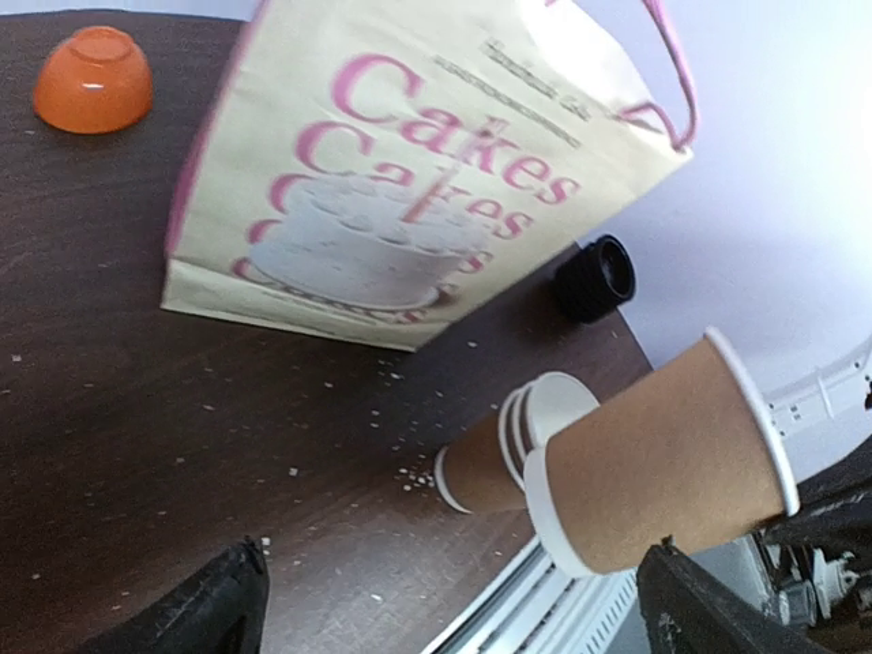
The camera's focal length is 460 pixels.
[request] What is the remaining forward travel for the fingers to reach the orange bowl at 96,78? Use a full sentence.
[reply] Only counting the approach direction, the orange bowl is forward of the fingertip plane by 24.7 cm.
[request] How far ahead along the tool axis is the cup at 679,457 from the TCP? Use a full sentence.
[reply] Along the tool axis, the cup at 679,457 sits beyond the tool tip by 4.2 cm.
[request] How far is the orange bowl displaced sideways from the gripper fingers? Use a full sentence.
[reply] With respect to the gripper tips, the lateral displacement of the orange bowl is 28.7 cm left.
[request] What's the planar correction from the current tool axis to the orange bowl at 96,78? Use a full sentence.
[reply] Aligning the claw with the orange bowl at 96,78 in gripper coordinates takes 28.7 cm left and 17.2 cm up.
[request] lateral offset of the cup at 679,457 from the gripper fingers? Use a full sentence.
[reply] Centering the tool tip on the cup at 679,457 calls for a sideways translation of 7.2 cm right.
